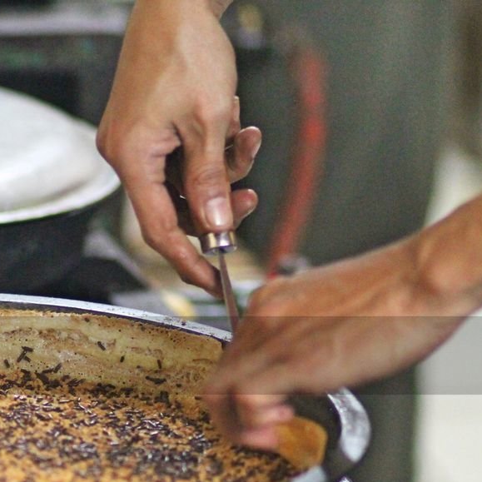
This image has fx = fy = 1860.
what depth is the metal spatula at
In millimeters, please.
About 781mm
